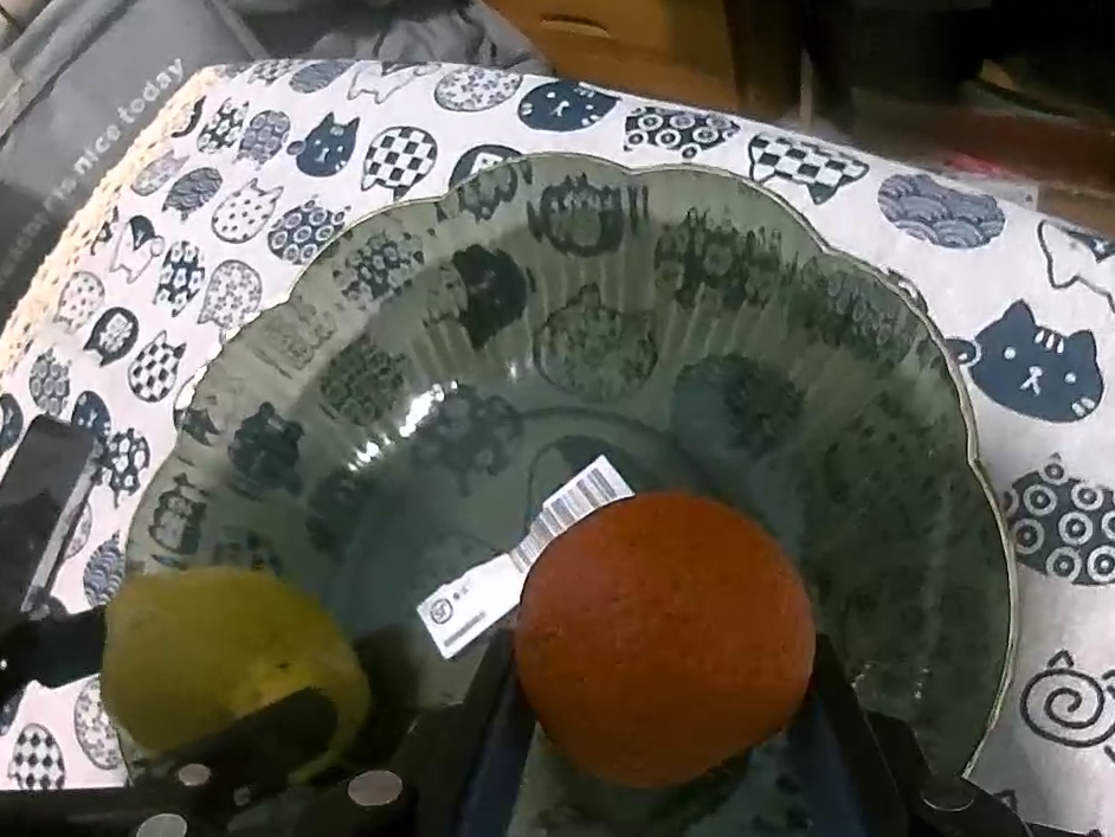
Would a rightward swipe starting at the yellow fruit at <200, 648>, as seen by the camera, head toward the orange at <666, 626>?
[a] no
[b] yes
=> [b] yes
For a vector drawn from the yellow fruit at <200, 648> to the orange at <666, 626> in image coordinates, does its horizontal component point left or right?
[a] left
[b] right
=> [b] right
